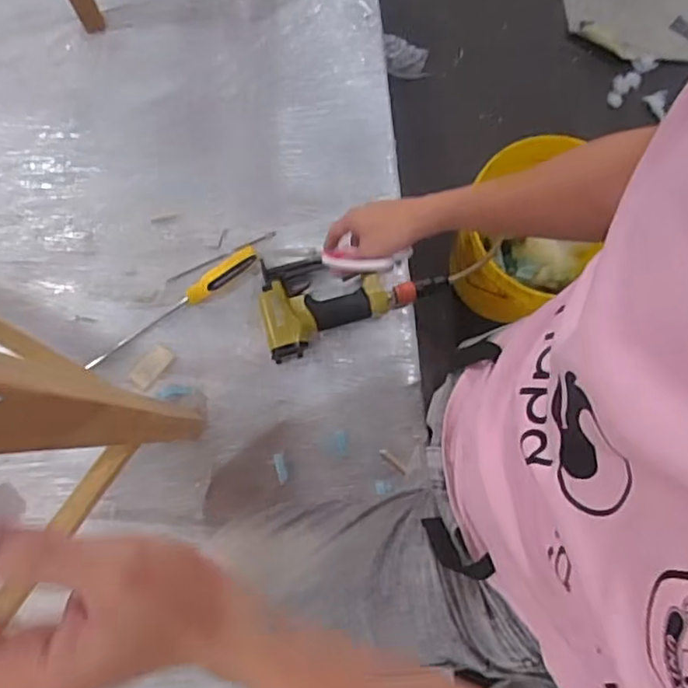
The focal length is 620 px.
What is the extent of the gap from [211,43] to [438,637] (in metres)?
0.845

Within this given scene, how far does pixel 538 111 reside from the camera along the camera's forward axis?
1617 mm

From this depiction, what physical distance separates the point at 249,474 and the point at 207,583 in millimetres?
551

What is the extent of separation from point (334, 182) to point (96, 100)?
1.238 feet

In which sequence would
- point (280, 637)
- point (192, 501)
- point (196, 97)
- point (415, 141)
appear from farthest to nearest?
point (415, 141) > point (196, 97) > point (192, 501) > point (280, 637)

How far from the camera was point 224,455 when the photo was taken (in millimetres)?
822

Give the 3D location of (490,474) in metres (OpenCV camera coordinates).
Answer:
(0.101, 0.090, 0.452)

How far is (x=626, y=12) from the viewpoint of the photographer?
165.2 centimetres

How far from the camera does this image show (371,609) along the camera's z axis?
0.598m

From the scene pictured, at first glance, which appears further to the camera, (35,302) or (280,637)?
(35,302)

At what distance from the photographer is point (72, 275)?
85.5cm

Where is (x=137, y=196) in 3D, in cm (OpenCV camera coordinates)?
(-30.1, -21.5, 87.6)

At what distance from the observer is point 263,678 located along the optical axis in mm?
291

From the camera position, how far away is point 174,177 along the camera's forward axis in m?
0.882

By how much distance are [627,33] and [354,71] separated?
3.607 ft

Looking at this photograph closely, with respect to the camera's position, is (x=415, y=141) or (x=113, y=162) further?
(x=415, y=141)

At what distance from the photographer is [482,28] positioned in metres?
1.622

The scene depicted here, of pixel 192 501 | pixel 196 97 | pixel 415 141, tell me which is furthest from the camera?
pixel 415 141

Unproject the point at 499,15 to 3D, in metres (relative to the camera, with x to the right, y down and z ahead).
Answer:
(0.409, -0.873, 1.615)

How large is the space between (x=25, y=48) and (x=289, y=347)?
24.63 inches

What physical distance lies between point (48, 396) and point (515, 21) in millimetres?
1503

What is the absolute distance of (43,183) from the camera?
87.0 centimetres

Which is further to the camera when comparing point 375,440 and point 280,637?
point 375,440
